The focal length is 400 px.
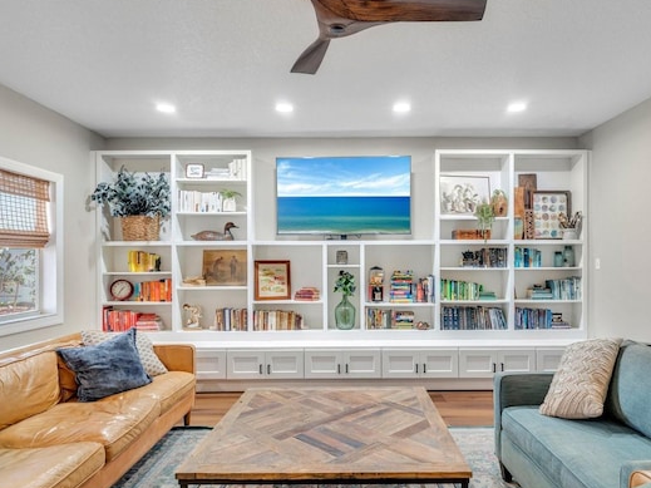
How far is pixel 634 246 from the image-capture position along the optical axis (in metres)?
3.35

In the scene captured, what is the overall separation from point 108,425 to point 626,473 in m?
2.42

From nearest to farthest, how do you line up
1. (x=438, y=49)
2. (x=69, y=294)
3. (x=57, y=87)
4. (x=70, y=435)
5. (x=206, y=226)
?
1. (x=70, y=435)
2. (x=438, y=49)
3. (x=57, y=87)
4. (x=69, y=294)
5. (x=206, y=226)

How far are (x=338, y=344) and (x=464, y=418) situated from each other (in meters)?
1.36

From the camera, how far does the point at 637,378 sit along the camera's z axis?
1.87m

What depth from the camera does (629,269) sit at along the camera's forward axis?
341cm

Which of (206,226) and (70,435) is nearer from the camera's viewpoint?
(70,435)

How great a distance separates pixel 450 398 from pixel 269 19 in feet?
11.2

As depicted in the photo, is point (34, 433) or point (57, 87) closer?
point (34, 433)

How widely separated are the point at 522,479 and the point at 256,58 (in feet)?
9.78

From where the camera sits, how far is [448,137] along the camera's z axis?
14.1 feet

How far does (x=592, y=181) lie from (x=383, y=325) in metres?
2.65

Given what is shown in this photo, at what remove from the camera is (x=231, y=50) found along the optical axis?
2.64m

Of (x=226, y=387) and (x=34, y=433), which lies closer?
(x=34, y=433)

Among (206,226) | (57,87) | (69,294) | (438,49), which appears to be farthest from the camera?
(206,226)

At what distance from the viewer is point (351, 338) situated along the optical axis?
13.6ft

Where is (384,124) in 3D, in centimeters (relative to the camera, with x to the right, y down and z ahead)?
(60, -118, 399)

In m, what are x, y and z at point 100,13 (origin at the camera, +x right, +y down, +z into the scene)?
(-1.20, -1.23, 2.28)

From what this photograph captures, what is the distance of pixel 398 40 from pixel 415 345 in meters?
2.70

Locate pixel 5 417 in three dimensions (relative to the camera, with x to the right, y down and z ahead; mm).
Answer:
(-1744, 953, 2253)

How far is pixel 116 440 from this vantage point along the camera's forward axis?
7.06 ft

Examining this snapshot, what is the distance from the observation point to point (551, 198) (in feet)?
13.8

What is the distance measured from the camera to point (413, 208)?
14.3ft
